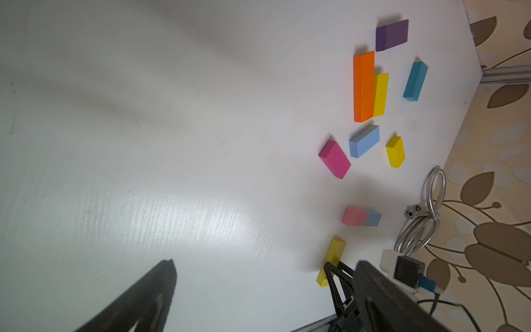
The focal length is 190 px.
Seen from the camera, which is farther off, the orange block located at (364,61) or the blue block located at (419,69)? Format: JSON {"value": "blue block"}
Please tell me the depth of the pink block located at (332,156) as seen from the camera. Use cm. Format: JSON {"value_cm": 27.2}
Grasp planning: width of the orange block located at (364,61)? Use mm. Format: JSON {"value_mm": 30}
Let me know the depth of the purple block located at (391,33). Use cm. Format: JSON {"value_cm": 27.0}
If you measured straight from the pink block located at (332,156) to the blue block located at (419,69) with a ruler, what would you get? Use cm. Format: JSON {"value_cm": 24.2}
